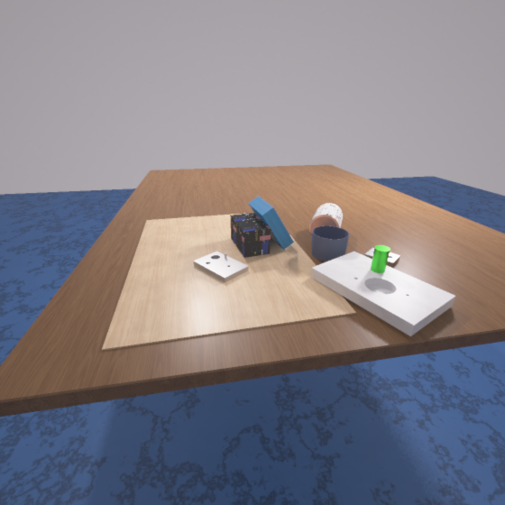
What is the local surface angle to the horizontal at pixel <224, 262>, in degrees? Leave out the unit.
1
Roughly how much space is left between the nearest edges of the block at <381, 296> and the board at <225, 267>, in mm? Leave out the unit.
127
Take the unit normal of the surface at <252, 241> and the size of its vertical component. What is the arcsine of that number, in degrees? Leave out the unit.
0
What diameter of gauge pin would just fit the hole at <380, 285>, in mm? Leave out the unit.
53
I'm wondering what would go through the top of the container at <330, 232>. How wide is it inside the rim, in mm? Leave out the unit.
78
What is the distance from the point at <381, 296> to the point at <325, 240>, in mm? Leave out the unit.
179
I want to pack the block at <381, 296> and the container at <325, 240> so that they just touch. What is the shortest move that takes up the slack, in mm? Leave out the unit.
14
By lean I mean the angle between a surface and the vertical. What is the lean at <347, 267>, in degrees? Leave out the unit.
90
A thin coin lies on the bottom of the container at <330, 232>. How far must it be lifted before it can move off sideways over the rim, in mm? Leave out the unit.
51
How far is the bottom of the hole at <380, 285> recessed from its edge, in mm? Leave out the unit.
14
